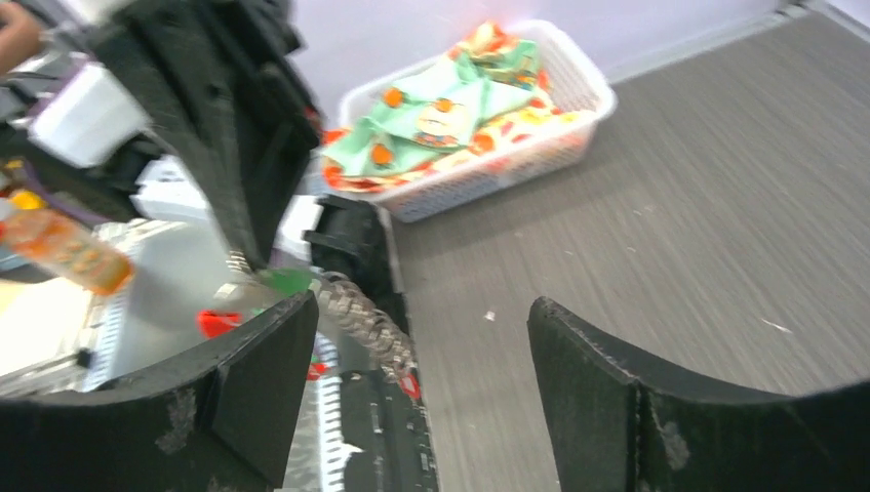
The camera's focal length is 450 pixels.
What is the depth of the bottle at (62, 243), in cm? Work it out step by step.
Physical size ≈ 8.0 cm
Edges: (49, 271), (74, 222)
Apparent size = √((74 - 49)² + (271 - 222)²) = 55 px
Distance = focal length · physical size / apparent size = 450 · 8.0 / 55 = 65.5 cm
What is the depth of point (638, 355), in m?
0.09
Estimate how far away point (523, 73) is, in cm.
67.9
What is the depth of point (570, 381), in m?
0.11
